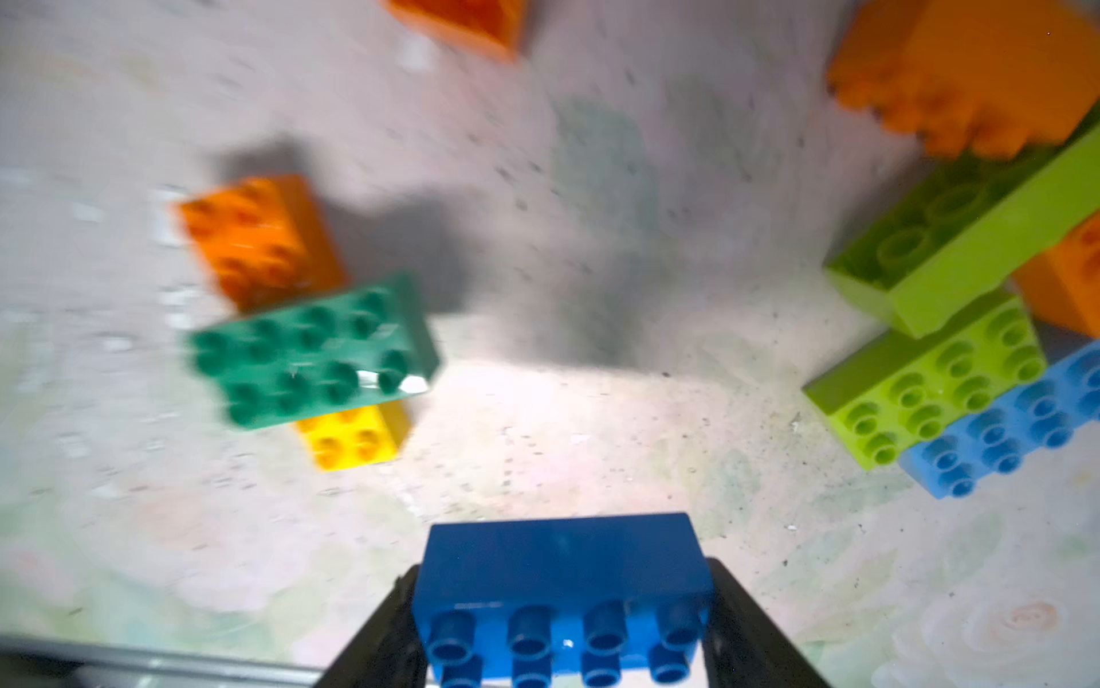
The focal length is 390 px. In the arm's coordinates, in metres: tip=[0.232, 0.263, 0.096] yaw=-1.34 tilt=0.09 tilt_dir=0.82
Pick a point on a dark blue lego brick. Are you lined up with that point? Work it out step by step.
Dark blue lego brick: pixel (560, 554)
Where the gripper would land: (557, 576)
Error right in the picture ≈ 0.001 m
Error up in the picture ≈ 0.012 m
Picture right, in the arm's axes = (cos(yaw), sin(yaw)) = (cos(-1.34), sin(-1.34)) = (0.229, -0.973)
Picture up, in the arm's axes = (-sin(yaw), cos(yaw)) = (0.973, 0.229)
Move = error right · picture right + error up · picture up = 0.001 · (0.229, -0.973) + 0.012 · (0.973, 0.229) = (0.012, 0.002) m
Goal = tip + move = (0.232, 0.263) + (0.012, 0.002) = (0.244, 0.265) m
Distance to move = √(0.012² + 0.002²) = 0.012 m
Lined up (within 0.02 m)? 0.012 < 0.02, so yes
